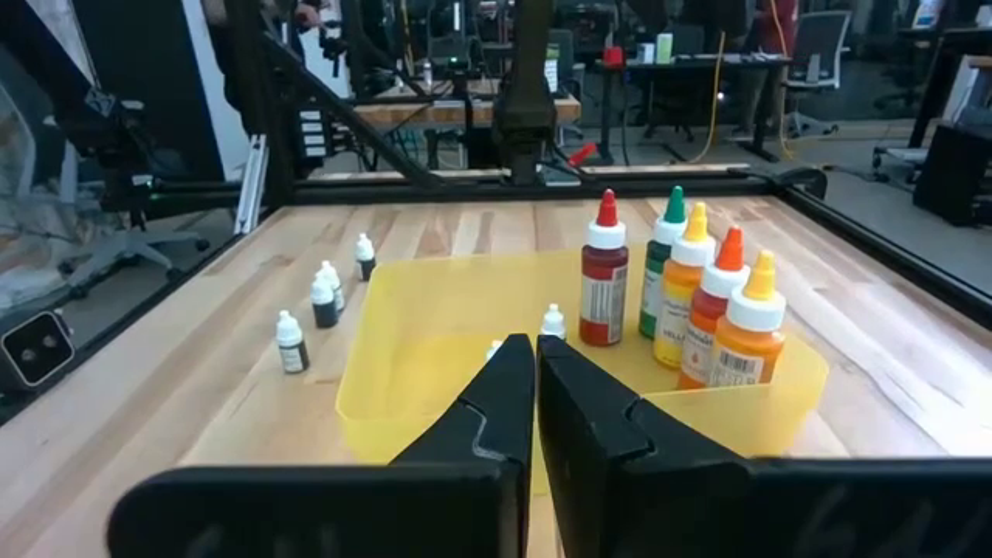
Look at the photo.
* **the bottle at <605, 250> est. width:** 3.2 cm
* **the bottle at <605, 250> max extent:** 11.9 cm
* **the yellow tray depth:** 40.9 cm
